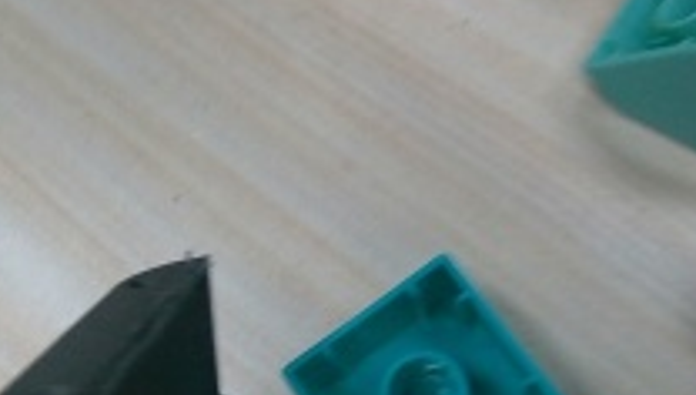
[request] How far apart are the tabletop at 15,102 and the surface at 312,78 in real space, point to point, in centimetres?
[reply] 6.9 cm
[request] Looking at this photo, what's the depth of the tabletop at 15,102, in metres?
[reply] 0.173 m
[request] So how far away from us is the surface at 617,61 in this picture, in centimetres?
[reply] 12.9 cm
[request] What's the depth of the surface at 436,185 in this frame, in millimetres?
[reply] 144 mm
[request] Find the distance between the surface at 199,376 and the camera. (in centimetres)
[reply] 8.8 cm
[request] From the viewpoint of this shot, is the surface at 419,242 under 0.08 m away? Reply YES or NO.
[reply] NO
